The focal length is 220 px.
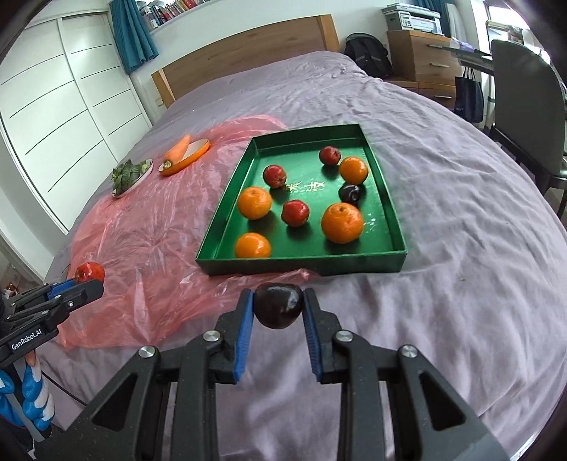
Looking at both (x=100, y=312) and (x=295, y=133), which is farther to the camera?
(x=295, y=133)

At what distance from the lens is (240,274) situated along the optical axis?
0.233 metres

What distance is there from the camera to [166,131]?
960 mm

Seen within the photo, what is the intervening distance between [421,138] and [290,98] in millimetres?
573

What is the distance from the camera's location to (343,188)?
0.258m

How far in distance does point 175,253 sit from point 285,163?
0.237m

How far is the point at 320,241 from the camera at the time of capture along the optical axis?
0.239 metres

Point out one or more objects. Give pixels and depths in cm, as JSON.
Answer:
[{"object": "green tray", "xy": [301, 264], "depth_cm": 20.5}, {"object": "dark plum", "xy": [279, 305], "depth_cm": 10.8}]

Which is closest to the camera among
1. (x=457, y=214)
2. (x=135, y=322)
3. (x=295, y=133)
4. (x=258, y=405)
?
(x=258, y=405)

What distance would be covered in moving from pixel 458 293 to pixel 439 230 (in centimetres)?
7.9

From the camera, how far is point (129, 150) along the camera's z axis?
4.588 feet

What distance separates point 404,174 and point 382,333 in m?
0.225

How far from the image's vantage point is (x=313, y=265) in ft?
0.662

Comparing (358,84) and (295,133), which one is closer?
(295,133)

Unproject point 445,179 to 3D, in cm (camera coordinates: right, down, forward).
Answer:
(23.6, -8.2, 23.1)

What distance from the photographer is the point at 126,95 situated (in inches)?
50.86

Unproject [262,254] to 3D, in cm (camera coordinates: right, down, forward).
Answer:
(-1.4, 1.7, 22.5)

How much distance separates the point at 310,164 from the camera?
0.350m
